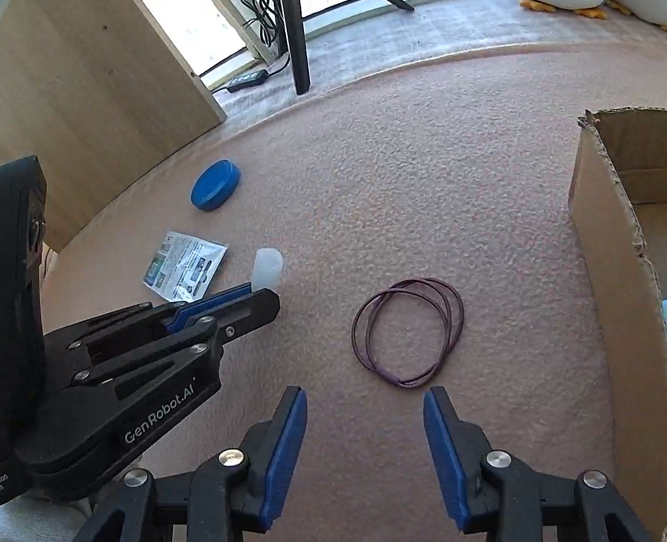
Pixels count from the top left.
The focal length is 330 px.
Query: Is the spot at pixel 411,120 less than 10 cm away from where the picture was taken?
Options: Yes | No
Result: No
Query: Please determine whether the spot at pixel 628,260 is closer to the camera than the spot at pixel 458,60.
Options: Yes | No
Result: Yes
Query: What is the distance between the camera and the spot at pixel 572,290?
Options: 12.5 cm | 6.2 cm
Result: 12.5 cm
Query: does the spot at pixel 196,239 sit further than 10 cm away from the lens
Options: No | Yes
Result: Yes
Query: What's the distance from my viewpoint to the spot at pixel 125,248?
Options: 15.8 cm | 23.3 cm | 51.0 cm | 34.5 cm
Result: 34.5 cm
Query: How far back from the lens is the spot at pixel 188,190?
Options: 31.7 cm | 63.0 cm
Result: 31.7 cm
